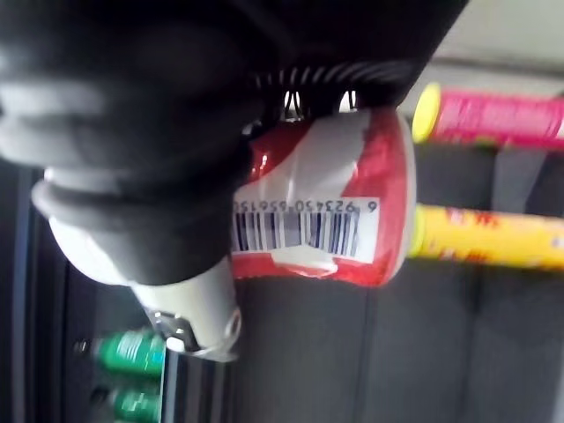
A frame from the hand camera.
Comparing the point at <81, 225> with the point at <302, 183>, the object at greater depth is the point at <302, 183>.
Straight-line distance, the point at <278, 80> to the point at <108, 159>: 51 mm.
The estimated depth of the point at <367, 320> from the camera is 504 mm.
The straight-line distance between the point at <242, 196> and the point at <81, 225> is 44 mm.
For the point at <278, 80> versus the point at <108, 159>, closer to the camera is the point at <108, 159>.
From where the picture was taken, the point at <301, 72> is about 76 mm away.
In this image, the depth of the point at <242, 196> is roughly 88 mm.
